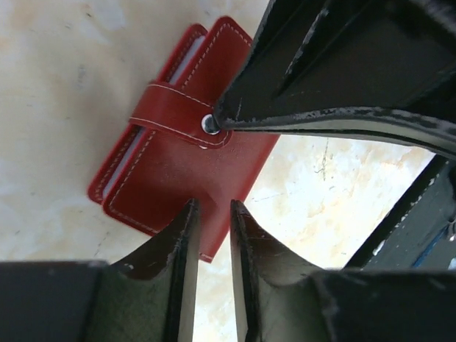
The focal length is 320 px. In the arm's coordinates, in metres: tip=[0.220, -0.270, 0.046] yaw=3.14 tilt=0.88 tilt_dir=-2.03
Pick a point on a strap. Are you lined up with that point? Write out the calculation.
Strap: at (168, 112)
Going straight down, the gripper lands at: (205, 204)
Offset right in the image ≈ -0.020 m
Offset up in the image ≈ 0.044 m
Image right, in the arm's axes = (cos(yaw), sin(yaw)) = (cos(3.14), sin(3.14)) = (-1.000, 0.002)
Image up, in the arm's axes = (-sin(yaw), cos(yaw)) = (-0.002, -1.000)
Move = offset right × image right + offset up × image up = -0.020 × (-1.000, 0.002) + 0.044 × (-0.002, -1.000) = (0.020, -0.044) m
New position = tip + move = (0.220, -0.270) + (0.020, -0.044) = (0.240, -0.314) m
Length of the move = √(0.020² + (-0.044)²) = 0.048 m
Lined up (within 0.02 m)? 0.048 ≥ 0.02, so no
